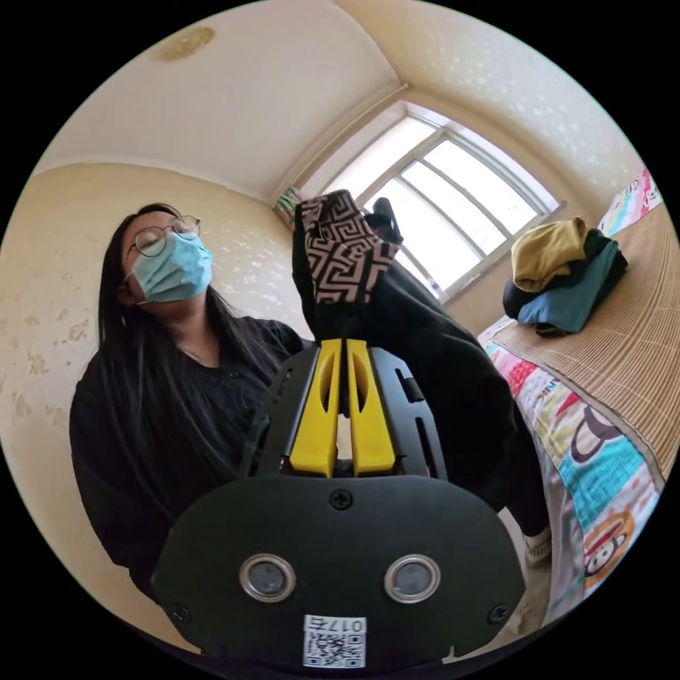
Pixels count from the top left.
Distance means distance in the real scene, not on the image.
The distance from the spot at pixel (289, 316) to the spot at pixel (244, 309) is 0.34 m.
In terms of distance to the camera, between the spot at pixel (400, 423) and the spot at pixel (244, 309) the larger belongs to the spot at pixel (244, 309).
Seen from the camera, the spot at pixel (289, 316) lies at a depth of 1.40 m.
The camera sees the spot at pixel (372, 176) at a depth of 1.76 m.
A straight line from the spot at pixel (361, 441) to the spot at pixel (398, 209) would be 2.29 m long.
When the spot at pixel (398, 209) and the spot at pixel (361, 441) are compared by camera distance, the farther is the spot at pixel (398, 209).
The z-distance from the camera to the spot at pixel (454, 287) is 1.53 m.
